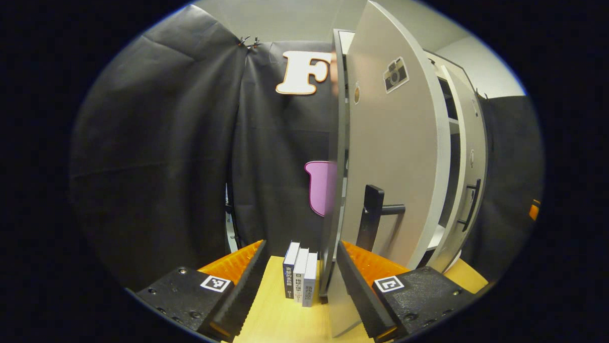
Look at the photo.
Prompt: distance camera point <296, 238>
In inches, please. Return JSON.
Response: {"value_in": 28.4}

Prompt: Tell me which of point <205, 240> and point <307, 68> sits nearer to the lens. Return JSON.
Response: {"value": "point <205, 240>"}

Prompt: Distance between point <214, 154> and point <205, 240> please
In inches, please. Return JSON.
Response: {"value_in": 13.3}

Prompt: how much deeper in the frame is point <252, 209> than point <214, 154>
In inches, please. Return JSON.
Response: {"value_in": 6.9}

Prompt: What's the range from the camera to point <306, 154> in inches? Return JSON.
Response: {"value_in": 26.2}

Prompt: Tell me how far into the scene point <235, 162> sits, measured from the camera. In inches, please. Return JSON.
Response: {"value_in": 24.5}

